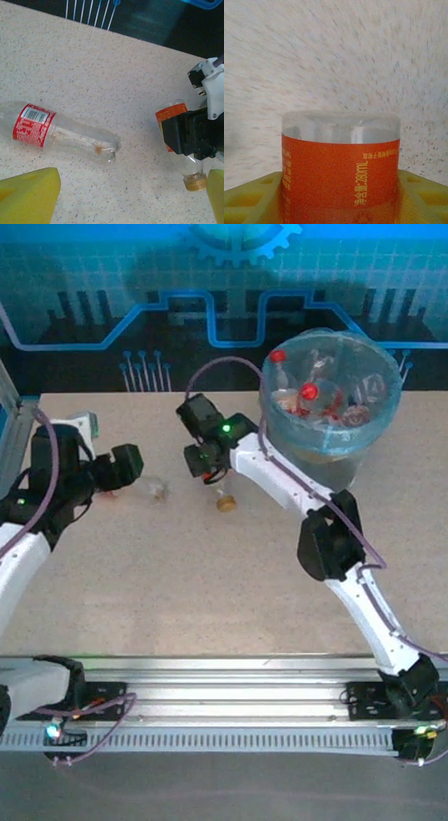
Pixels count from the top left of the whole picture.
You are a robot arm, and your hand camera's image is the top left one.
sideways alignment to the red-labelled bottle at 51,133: 12.4 cm left
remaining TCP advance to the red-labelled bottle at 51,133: 16.1 cm
